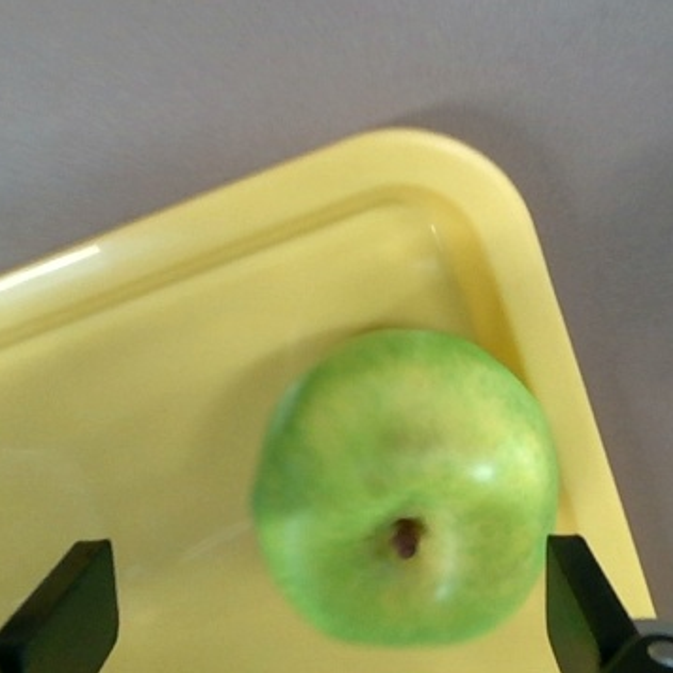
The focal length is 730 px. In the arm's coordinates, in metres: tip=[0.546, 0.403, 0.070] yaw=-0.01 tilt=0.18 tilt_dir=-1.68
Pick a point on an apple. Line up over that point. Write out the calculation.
Apple: at (406, 485)
Going straight down, the gripper lands at: (333, 537)
Offset right in the image: about 0.017 m
Offset up in the image: about 0.012 m
Image right, in the arm's axes = (cos(yaw), sin(yaw)) = (cos(-0.01), sin(-0.01)) = (1.000, -0.010)
Image up, in the arm's axes = (-sin(yaw), cos(yaw)) = (0.010, 1.000)
Move = offset right * image right + offset up * image up = 0.017 * (1.000, -0.010) + 0.012 * (0.010, 1.000) = (0.017, 0.012) m
New position = tip + move = (0.546, 0.403) + (0.017, 0.012) = (0.563, 0.415) m
Distance to move = sqrt(0.017^2 + 0.012^2) = 0.021 m
Lined up before moving (within 0.02 m)? 0.021 >= 0.02, so no
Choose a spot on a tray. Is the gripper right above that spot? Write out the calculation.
Tray: at (80, 396)
Going straight down, the gripper lands at: (333, 537)
Offset right in the image: about -0.078 m
Offset up in the image: about 0.011 m
Image right, in the arm's axes = (cos(yaw), sin(yaw)) = (cos(-0.01), sin(-0.01)) = (1.000, -0.010)
Image up, in the arm's axes = (-sin(yaw), cos(yaw)) = (0.010, 1.000)
Move = offset right * image right + offset up * image up = -0.078 * (1.000, -0.010) + 0.011 * (0.010, 1.000) = (-0.078, 0.012) m
New position = tip + move = (0.546, 0.403) + (-0.078, 0.012) = (0.468, 0.415) m
Distance to move = sqrt((-0.078)^2 + 0.012^2) = 0.079 m
Lined up (within 0.02 m)? 0.079 >= 0.02, so no
